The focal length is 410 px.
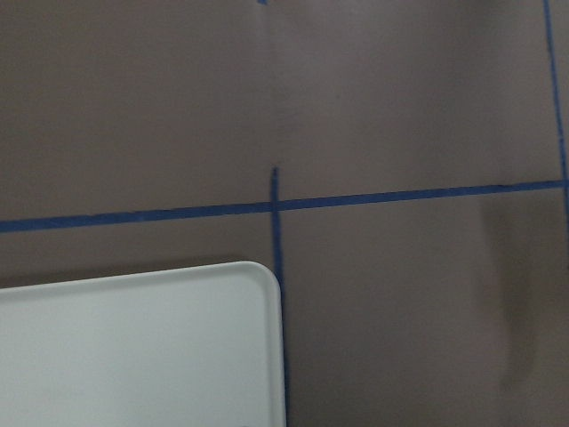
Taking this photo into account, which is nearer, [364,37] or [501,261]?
[364,37]

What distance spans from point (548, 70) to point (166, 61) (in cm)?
51.7

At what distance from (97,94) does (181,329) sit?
0.215 m

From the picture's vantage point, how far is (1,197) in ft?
1.049

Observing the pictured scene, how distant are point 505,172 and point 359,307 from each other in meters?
0.272

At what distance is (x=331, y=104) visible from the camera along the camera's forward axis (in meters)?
0.435

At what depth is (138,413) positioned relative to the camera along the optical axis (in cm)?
35.6

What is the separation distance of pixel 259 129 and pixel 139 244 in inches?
6.11

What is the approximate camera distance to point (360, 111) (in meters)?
0.450

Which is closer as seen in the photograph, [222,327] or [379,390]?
[222,327]

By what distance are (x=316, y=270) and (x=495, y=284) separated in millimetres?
258

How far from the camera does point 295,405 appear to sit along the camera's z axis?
416mm

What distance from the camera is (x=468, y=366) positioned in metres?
0.506

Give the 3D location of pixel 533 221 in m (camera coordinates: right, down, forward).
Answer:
(0.335, 0.007, 0.555)

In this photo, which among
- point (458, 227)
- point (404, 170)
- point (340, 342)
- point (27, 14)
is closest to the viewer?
point (27, 14)

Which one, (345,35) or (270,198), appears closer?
(270,198)

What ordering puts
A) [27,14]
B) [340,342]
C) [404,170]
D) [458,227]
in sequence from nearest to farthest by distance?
[27,14] → [340,342] → [404,170] → [458,227]

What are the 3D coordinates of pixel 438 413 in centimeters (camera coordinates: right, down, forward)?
(18.2, 23.3, 48.8)

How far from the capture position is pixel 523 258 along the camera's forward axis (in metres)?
0.546

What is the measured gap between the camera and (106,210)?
0.349 metres

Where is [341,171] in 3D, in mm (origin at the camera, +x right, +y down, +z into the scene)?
(60, -48, 439)

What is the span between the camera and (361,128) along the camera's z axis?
449mm

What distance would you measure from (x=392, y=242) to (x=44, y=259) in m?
0.341
